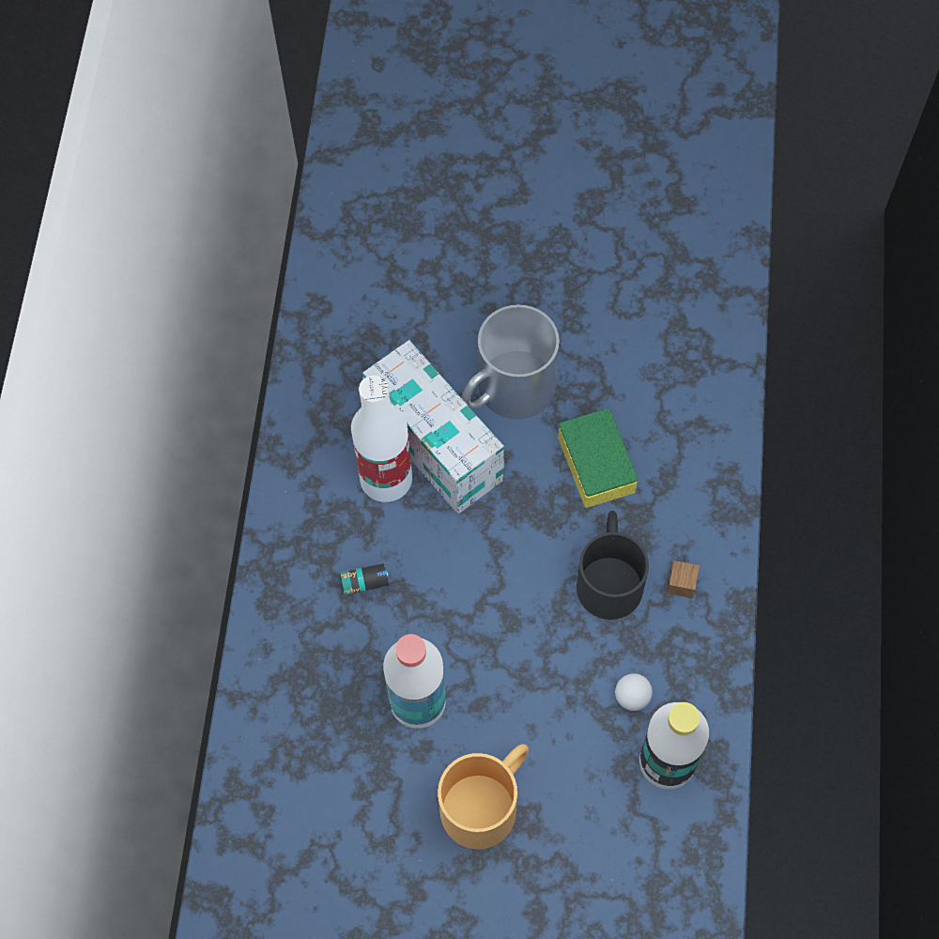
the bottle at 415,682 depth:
1.75 metres
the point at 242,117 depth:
2.52 metres
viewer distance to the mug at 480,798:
1.84 metres
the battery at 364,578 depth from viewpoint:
1.92 metres
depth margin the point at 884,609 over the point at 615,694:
0.81 metres
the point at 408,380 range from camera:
1.94 metres
